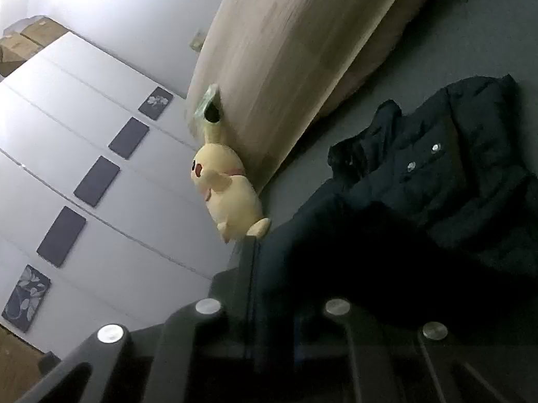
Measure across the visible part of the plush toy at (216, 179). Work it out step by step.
Physical size ≈ 14.9 cm
Endpoints: (197, 189), (243, 167)
Apparent size = sqrt((243 - 197)^2 + (189 - 167)^2) = 51 px
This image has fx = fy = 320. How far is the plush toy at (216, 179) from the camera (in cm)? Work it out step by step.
Depth = focal length * physical size / apparent size = 320 * 14.9 / 51 = 93.5 cm
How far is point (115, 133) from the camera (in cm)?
190.3
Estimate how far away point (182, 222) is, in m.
1.829
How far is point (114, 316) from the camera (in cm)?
132.8
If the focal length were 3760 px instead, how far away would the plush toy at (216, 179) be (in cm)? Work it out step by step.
Depth = focal length * physical size / apparent size = 3760 * 14.9 / 51 = 1098.5 cm
